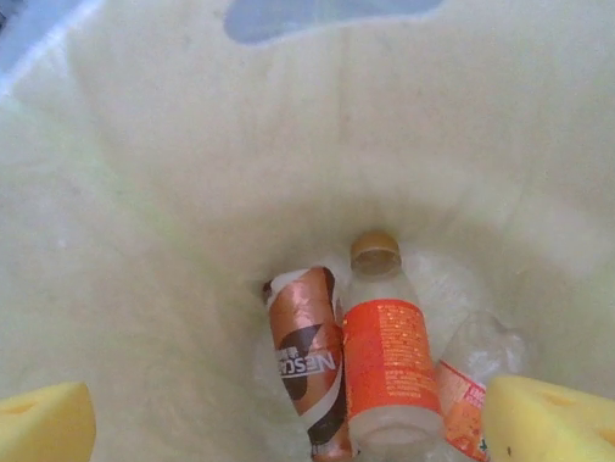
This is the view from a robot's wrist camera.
<question>How far away from the viewer does the brown-label bottle at (312, 368) sit (cm)?</question>
<answer>about 33.6 cm</answer>
<question>Estimate the true distance between the orange-label bottle at (385, 357) and the brown-label bottle at (312, 368). Answer in cm.</question>
<answer>about 5.9 cm</answer>
<question>How much greater is the camera distance to the spot at (0, 6) than to the spot at (514, 461) (cm)?</question>
<answer>about 55.0 cm</answer>
<question>What is the distance between the camera and the crushed bottle at (467, 399) (cm)?</question>
<answer>about 31.1 cm</answer>
